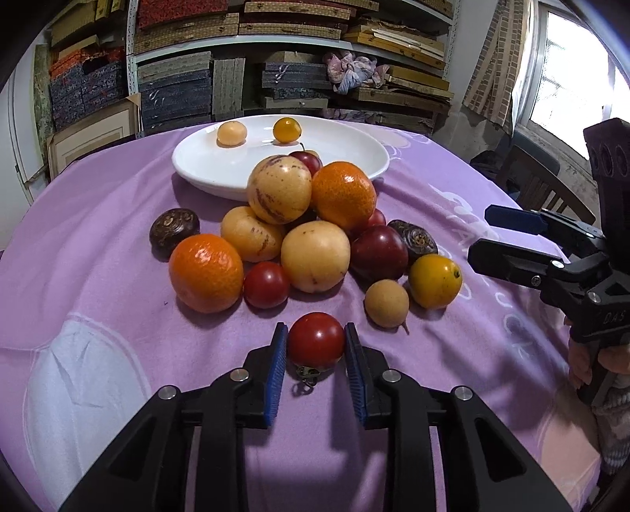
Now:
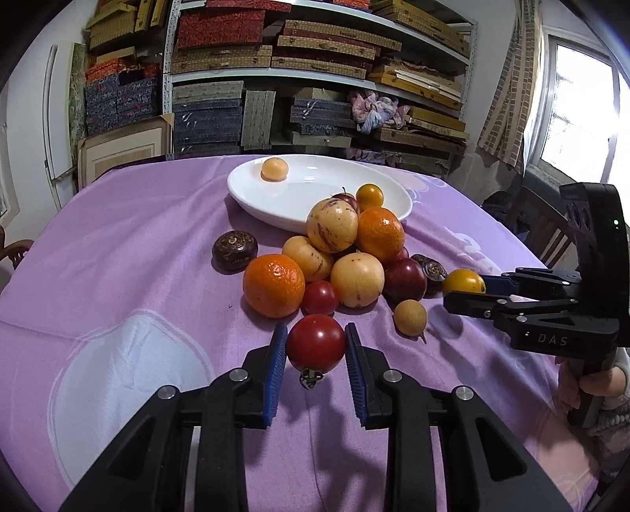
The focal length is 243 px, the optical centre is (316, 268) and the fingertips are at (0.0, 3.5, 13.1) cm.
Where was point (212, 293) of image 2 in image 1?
[147, 288]
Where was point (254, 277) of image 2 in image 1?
[176, 265]
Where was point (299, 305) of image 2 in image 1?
[239, 295]
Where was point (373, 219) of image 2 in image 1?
[332, 177]
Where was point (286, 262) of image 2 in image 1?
[215, 242]
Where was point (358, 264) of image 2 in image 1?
[311, 237]
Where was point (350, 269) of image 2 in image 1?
[301, 245]
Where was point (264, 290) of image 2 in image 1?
[188, 281]
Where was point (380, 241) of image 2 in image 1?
[341, 204]
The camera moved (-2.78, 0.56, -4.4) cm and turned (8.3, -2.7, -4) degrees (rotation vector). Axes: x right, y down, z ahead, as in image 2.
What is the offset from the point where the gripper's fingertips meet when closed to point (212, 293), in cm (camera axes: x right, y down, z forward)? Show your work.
In image 1: (147, 288)
Lens distortion: too large to triangulate
Depth ~ 19.1 cm
Right of the camera ~ -8.7 cm
Down from the camera ~ 2.1 cm
From the fingertips = (right, down, depth) - fingertips = (-8.7, 2.1, 19.1) - (0.0, 3.5, 13.1) = (-8.7, -1.4, 6.0) cm
If I closed now, would that point be between the fingertips? no
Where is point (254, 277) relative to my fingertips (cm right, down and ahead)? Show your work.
In image 1: (176, 265)
Lens distortion: too large to triangulate
Depth ~ 16.2 cm
Right of the camera = (x - centre x) * depth / focal length = (254 - 316) * 16.2 / 243 = -4.1 cm
Down from the camera = (y - centre y) * depth / focal length = (277 - 268) * 16.2 / 243 = 0.6 cm
From the fingertips = (right, down, depth) - fingertips = (-4.1, 0.6, 16.2) - (0.0, 3.5, 13.1) = (-4.1, -2.9, 3.1) cm
If I closed now, would that point be between the fingertips? no
